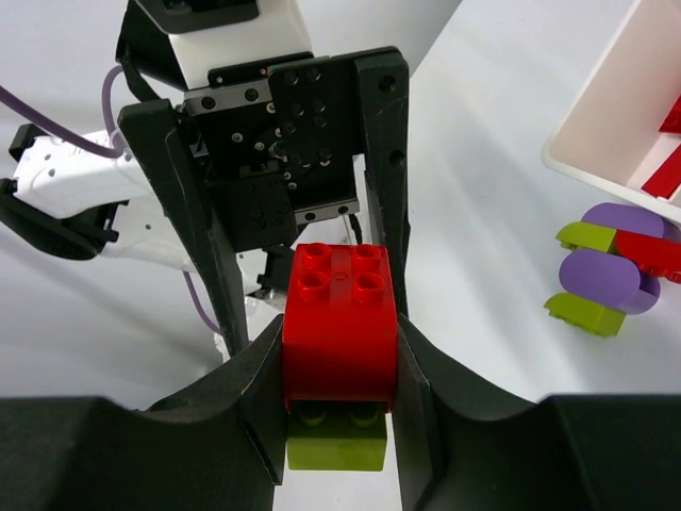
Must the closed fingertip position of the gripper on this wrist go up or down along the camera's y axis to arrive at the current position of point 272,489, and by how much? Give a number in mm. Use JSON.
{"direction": "down", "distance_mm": 31}

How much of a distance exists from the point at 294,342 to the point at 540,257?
1.151 feet

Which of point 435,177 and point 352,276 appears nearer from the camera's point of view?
point 352,276

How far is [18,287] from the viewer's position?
105.2 centimetres

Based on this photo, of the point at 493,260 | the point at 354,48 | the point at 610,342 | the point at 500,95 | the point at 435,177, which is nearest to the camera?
the point at 610,342

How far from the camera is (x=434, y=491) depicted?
0.234 feet

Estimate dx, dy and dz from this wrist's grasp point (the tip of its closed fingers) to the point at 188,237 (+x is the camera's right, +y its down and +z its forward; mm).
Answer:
(-69, -32, 39)

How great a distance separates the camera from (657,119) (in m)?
0.321

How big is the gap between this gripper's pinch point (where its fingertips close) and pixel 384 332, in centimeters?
3.6

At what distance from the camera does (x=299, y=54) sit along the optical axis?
7.34 inches

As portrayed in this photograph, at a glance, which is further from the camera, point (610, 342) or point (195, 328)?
point (195, 328)

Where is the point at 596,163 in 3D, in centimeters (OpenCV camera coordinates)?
(19.5, -7.6, 32.5)

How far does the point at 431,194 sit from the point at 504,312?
0.693ft

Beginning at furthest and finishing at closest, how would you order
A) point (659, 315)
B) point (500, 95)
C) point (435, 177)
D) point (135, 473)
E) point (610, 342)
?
point (435, 177) > point (500, 95) > point (610, 342) > point (659, 315) > point (135, 473)

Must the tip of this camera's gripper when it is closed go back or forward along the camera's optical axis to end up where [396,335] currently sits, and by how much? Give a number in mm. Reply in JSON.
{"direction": "back", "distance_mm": 32}

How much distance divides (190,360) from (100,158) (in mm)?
1177

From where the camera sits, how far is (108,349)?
128.7cm

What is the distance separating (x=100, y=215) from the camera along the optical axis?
442 millimetres

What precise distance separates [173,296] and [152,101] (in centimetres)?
110.7

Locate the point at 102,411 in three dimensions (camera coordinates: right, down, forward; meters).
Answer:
(-0.021, 0.013, 0.035)

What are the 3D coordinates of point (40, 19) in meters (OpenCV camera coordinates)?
(-0.463, -0.363, 0.626)

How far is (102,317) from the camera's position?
1.185 meters

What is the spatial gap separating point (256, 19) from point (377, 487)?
0.501 m

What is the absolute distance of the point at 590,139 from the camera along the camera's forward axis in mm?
315

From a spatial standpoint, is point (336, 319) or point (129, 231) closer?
point (336, 319)

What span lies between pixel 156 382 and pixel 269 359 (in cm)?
155.7

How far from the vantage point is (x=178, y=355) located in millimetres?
1373
